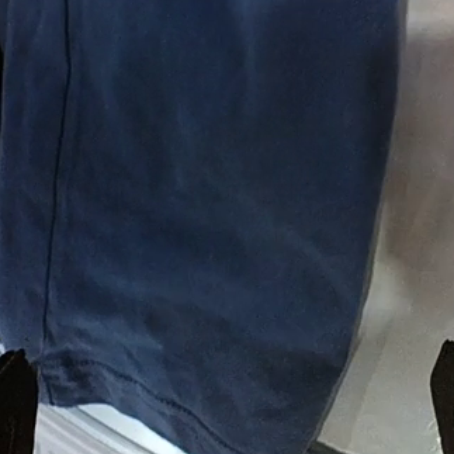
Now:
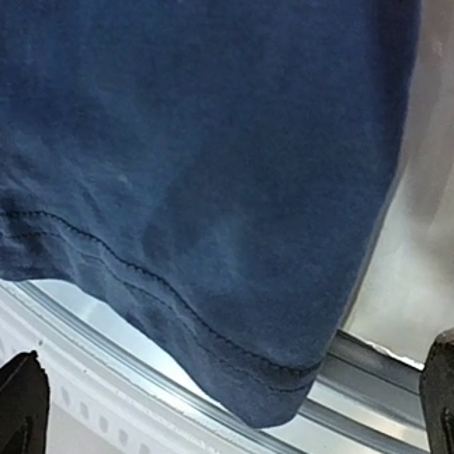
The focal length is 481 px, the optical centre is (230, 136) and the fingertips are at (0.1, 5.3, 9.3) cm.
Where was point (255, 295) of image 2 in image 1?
[257, 425]
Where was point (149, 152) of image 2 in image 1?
[183, 337]
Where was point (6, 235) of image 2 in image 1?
[62, 377]
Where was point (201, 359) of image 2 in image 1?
out of view
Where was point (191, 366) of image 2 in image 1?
out of view
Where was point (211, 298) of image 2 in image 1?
[226, 426]
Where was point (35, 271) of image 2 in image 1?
[83, 400]
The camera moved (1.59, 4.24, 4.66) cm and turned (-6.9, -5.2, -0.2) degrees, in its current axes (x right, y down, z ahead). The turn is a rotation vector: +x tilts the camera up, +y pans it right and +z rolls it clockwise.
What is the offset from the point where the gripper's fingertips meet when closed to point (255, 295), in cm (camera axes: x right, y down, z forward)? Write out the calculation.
Match in image 1: (257, 425)
Lens distortion: too large to triangulate
Depth by eye ≈ 9.8 cm
Right of the camera ≈ 0.5 cm
Down from the camera ≈ 3.4 cm
Offset = (right, down, depth) - fingertips = (0.5, 3.4, 9.8) - (0.1, 5.3, 9.3) = (0.4, -1.9, 0.5) cm
Is that point where the fingertips would close? maybe
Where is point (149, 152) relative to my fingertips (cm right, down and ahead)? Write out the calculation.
Match in image 1: (183, 337)
Lens distortion: too large to triangulate
Depth by eye ≈ 10.2 cm
Right of the camera = (x - centre x) * depth / focal length = (149 - 230) * 10.2 / 481 = -1.7 cm
Down from the camera = (y - centre y) * depth / focal length = (152 - 136) * 10.2 / 481 = 0.3 cm
Offset = (right, down, depth) - fingertips = (-1.7, 0.3, 10.2) - (0.1, 5.3, 9.3) = (-1.8, -5.0, 0.9) cm
Is that point where the fingertips would close? no
